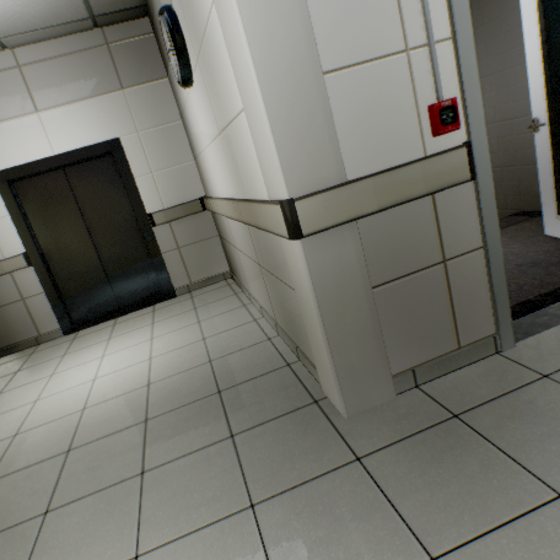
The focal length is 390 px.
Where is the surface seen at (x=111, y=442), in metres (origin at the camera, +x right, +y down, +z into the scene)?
(-1.05, 1.00, 2.37)

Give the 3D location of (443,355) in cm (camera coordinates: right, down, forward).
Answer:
(87, 40, 219)

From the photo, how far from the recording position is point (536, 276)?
3.01m

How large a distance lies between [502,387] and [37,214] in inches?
196

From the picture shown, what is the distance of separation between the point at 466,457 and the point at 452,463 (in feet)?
0.21

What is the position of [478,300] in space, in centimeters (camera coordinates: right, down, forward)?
(104, 10, 217)

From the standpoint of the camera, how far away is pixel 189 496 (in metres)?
1.81

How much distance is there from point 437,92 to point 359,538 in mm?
1867

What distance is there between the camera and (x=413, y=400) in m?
2.06

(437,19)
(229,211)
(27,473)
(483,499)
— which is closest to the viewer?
(483,499)

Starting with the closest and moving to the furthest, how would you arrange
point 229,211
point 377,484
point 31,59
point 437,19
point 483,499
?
1. point 483,499
2. point 377,484
3. point 437,19
4. point 229,211
5. point 31,59

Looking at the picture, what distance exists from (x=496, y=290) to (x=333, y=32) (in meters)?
1.51

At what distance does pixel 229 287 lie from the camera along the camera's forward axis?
4.90 meters

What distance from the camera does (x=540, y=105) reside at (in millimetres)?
3299

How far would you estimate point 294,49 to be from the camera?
63.0 inches

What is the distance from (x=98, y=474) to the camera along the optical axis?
212cm

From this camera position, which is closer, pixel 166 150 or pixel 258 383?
pixel 258 383

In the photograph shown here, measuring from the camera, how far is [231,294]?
4.63 metres

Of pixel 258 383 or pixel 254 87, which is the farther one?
pixel 258 383

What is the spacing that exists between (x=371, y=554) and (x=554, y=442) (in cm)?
85

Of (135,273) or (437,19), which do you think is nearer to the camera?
(437,19)

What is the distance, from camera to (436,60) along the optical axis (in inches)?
70.7

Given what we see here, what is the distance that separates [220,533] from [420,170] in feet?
5.86
